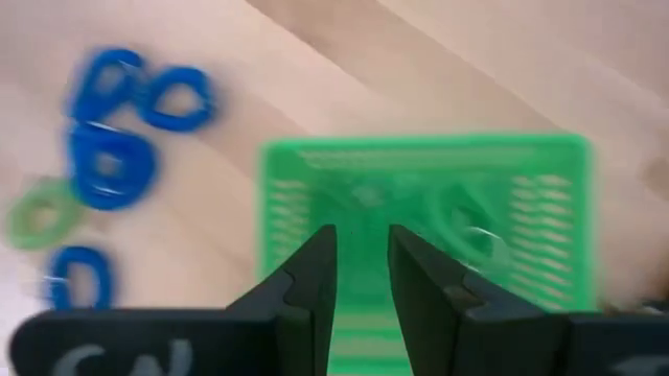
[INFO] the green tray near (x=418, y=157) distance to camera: 18.4 centimetres
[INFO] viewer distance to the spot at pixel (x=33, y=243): 23.4 centimetres
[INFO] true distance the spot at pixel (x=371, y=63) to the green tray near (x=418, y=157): 7.5 centimetres
